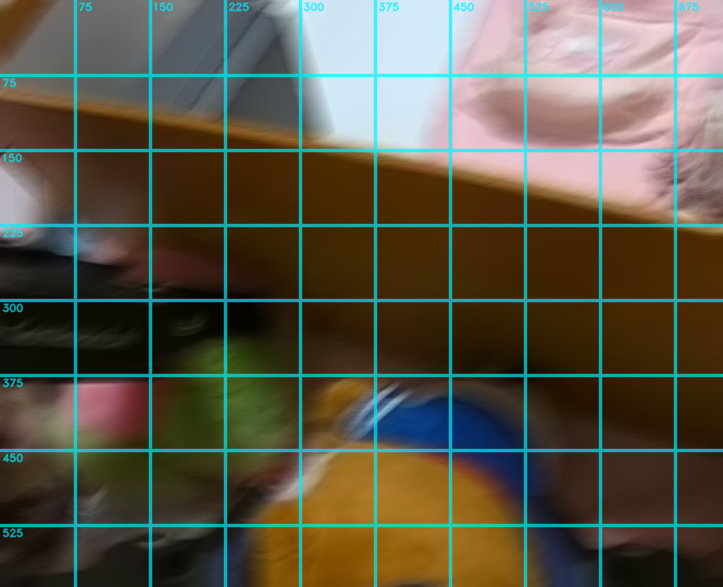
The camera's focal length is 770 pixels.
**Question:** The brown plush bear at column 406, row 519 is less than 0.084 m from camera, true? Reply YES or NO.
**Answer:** NO

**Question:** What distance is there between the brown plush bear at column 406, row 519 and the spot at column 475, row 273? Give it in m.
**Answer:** around 0.071 m

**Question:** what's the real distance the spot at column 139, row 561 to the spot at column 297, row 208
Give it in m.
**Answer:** around 0.109 m

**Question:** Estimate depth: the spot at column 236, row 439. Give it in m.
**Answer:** around 0.220 m

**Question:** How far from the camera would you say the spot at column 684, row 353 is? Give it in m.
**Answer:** around 0.163 m

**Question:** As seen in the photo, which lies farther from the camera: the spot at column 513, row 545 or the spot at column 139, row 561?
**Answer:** the spot at column 513, row 545

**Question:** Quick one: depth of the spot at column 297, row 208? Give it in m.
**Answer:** around 0.185 m

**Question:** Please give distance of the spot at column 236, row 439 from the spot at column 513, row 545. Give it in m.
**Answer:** around 0.117 m

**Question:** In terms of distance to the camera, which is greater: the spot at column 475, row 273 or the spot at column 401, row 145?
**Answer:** the spot at column 401, row 145

